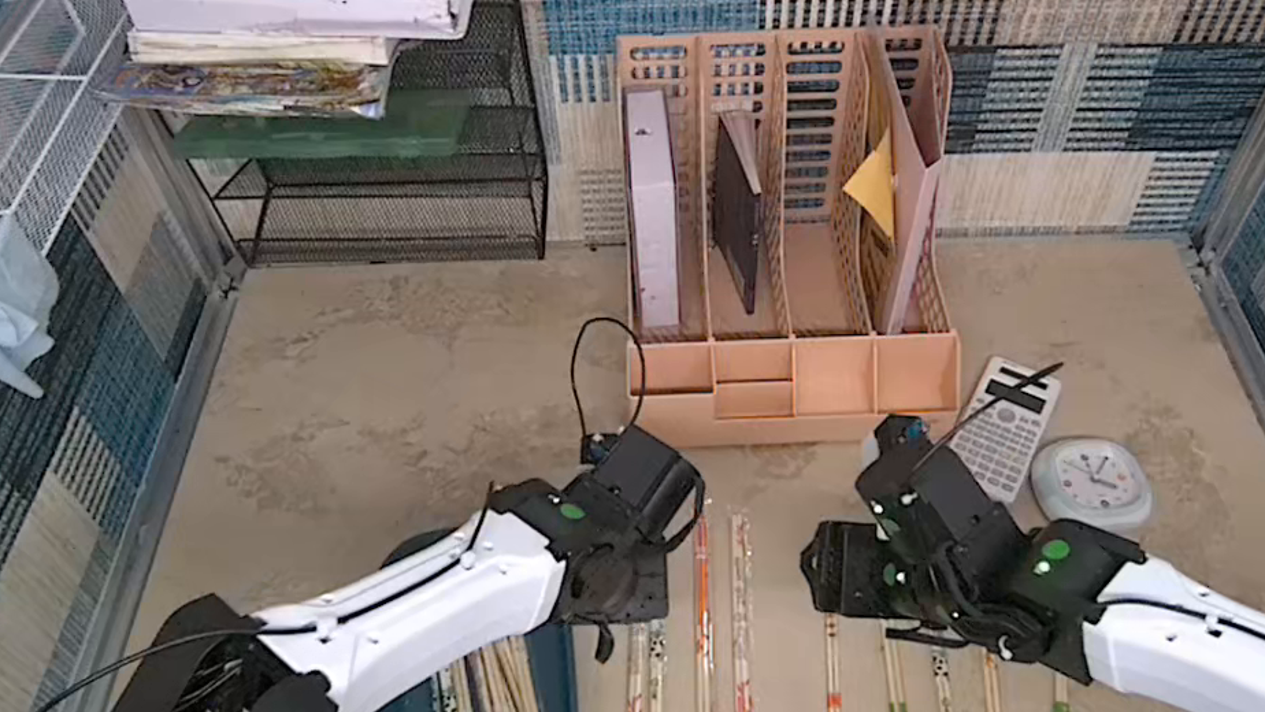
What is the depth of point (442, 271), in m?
1.222
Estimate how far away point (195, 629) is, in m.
0.468
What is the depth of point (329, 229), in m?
1.244
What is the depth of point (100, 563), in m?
1.022
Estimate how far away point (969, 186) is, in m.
1.224
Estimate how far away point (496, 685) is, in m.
0.888
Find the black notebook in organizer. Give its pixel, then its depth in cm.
(735, 155), 107.0 cm
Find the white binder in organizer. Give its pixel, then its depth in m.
(649, 149), 1.039 m
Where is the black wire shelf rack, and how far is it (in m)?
(489, 203), 1.222 m
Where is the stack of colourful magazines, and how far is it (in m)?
(182, 74), 0.840 m
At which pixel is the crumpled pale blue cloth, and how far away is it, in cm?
(2, 318), 67.6 cm
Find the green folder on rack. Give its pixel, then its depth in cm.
(416, 125), 103.6 cm
